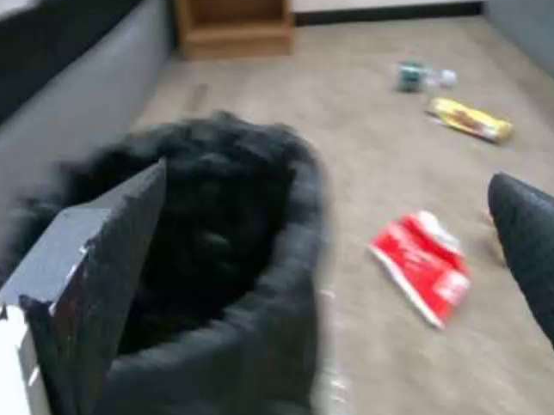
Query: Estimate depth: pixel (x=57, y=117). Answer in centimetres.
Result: 82.9 cm.
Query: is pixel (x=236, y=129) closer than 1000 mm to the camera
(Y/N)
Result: Y.
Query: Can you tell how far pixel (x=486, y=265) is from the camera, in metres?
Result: 0.685 m.
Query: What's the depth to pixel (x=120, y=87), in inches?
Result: 43.0 in.
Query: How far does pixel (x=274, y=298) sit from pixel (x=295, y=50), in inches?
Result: 55.1 in.
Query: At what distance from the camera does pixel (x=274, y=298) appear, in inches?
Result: 9.8 in.
